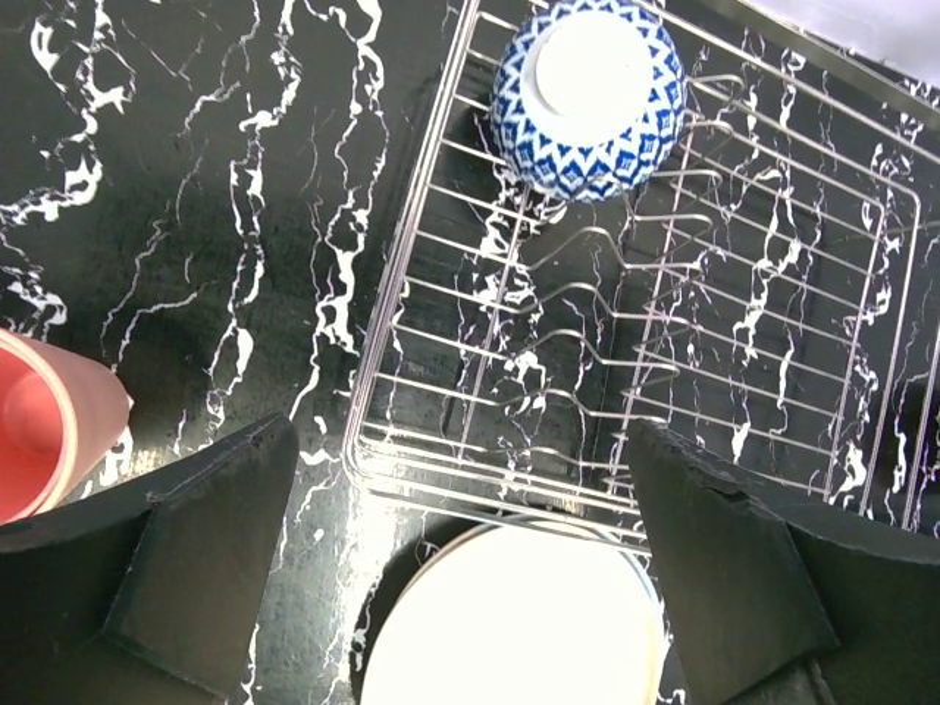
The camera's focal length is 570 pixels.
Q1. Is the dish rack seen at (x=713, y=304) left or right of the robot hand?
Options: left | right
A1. right

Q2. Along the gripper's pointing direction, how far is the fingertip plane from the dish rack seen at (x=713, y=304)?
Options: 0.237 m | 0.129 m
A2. 0.237 m

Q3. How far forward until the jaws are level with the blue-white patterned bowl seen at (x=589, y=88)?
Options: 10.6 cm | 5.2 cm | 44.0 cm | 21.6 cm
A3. 21.6 cm

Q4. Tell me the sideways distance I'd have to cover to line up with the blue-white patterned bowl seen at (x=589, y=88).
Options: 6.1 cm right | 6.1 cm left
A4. 6.1 cm right

